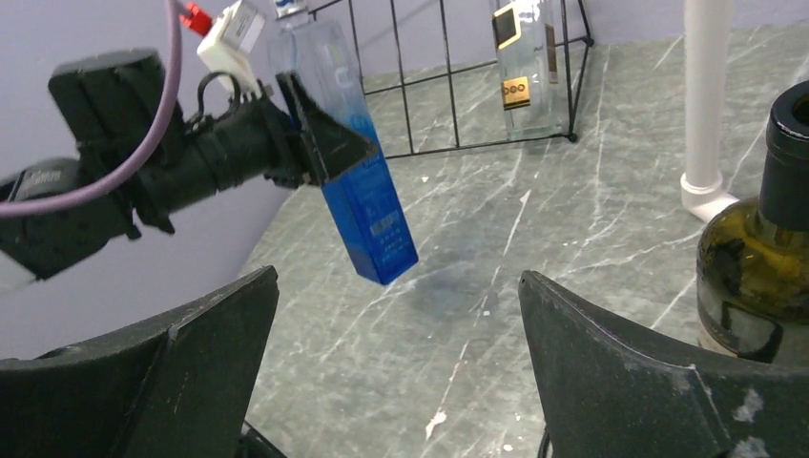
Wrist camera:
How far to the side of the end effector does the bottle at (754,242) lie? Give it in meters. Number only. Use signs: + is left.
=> -0.169
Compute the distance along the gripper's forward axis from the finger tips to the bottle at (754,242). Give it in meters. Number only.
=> 0.039
